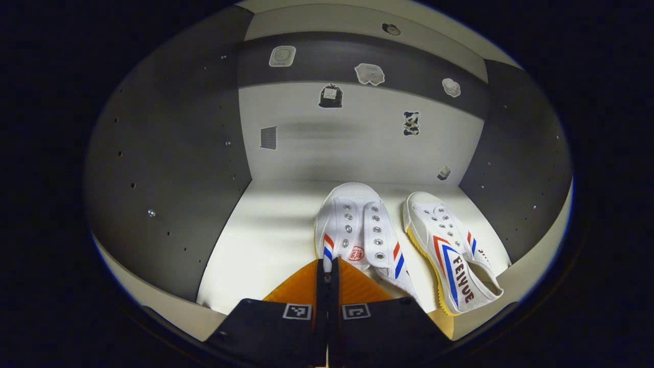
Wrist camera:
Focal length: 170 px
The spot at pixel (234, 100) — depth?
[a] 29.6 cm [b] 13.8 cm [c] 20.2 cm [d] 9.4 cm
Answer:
[c]
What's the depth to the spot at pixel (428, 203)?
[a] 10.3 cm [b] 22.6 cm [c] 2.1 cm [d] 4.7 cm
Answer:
[b]
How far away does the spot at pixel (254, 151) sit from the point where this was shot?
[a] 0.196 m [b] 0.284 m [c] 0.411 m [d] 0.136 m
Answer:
[b]
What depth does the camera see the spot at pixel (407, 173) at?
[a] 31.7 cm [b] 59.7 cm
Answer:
[a]
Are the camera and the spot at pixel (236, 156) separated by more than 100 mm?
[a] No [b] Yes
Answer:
[b]
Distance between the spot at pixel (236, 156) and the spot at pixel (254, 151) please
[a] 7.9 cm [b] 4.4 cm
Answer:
[b]
